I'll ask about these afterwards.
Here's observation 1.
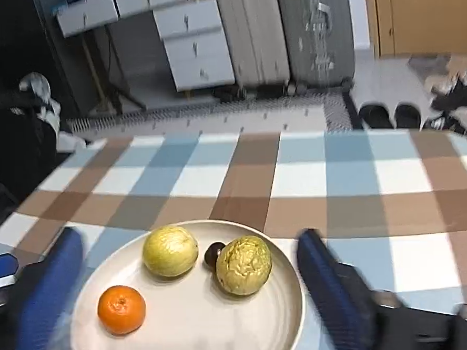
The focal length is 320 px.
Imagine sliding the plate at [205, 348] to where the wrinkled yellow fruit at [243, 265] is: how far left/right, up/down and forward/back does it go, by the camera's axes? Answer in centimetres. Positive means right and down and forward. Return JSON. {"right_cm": 2.9, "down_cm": -6.8, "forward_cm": 1.6}
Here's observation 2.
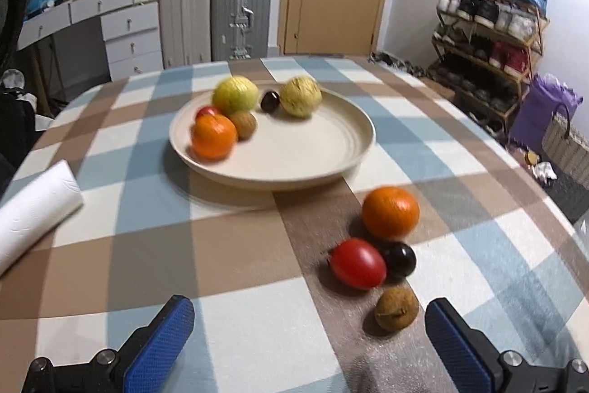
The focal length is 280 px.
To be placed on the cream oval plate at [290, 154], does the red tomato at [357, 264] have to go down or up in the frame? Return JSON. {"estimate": "up"}
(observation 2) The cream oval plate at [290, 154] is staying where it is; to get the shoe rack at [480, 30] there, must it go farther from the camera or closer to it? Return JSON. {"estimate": "closer"}
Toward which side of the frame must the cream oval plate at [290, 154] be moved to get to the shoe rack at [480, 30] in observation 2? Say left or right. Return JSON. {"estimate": "right"}
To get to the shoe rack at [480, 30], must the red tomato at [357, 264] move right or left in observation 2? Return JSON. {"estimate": "right"}
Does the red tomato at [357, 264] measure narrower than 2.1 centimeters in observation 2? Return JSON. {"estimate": false}
